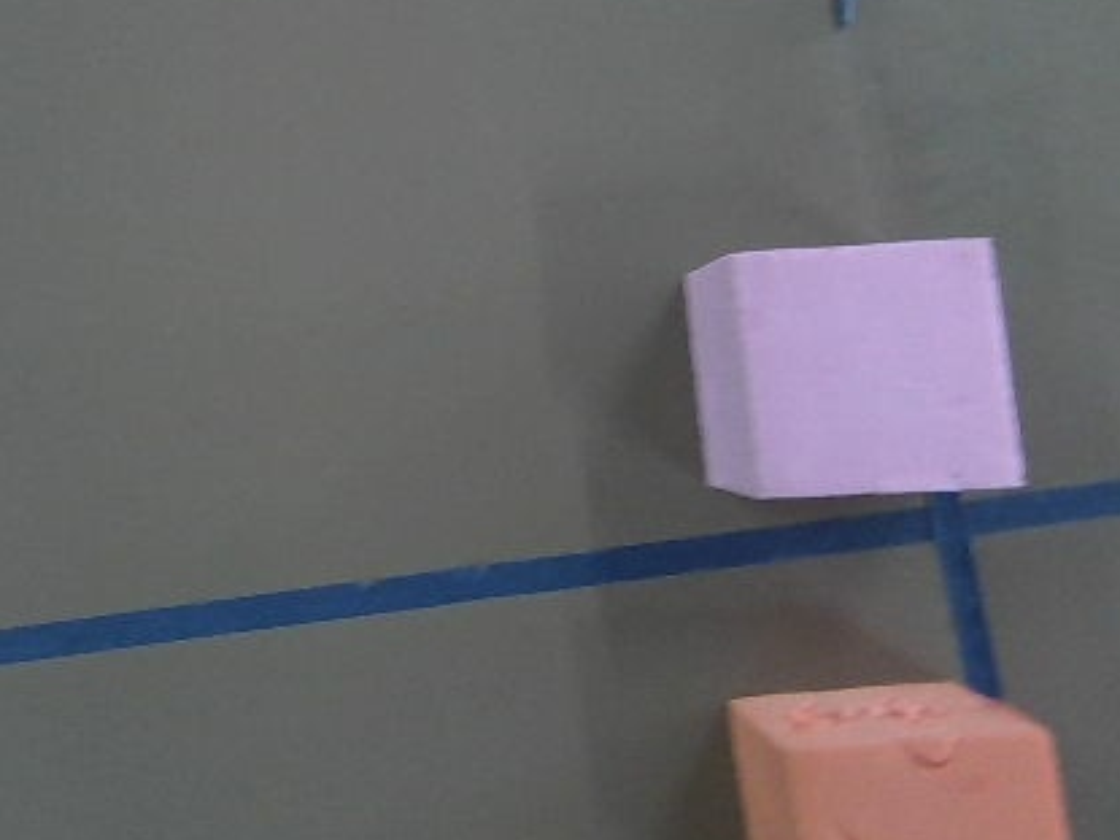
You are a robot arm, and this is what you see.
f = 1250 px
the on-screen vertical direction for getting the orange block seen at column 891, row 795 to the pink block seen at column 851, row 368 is up
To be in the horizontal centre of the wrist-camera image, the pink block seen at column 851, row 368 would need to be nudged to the left.
